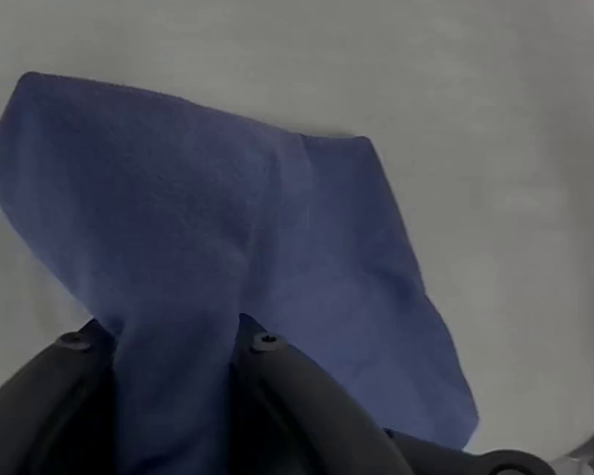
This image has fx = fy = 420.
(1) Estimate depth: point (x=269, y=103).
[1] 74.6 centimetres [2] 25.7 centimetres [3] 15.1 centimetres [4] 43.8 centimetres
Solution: [2]
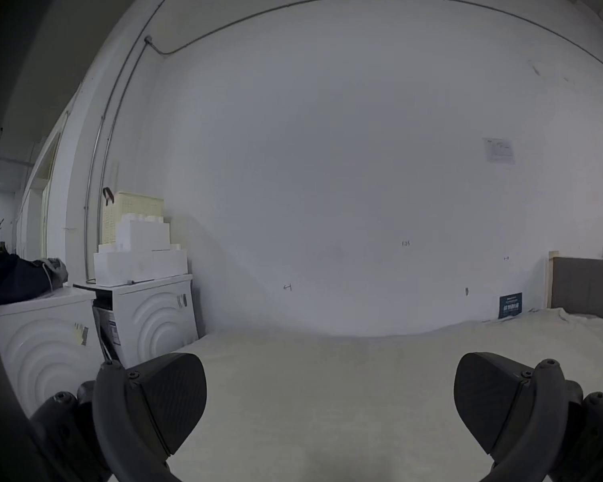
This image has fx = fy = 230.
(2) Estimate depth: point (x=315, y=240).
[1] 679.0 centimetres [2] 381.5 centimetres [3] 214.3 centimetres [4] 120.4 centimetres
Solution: [4]
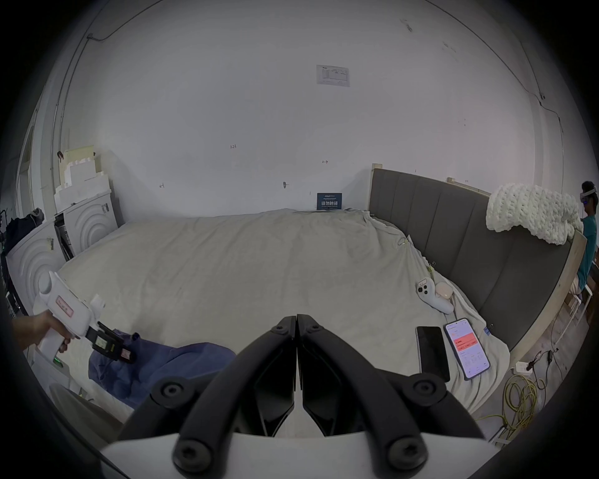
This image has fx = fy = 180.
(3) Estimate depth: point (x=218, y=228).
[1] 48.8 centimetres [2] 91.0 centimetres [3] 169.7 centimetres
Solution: [2]
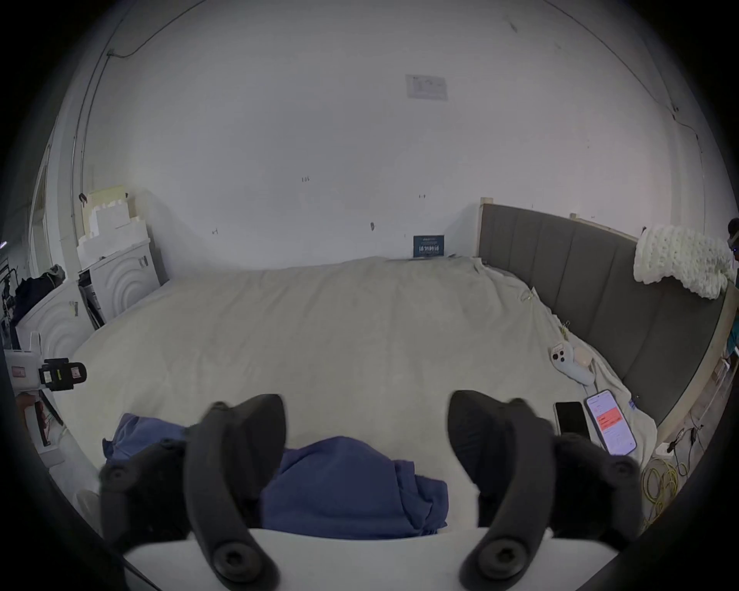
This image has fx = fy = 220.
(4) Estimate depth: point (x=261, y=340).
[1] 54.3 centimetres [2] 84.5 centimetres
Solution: [1]
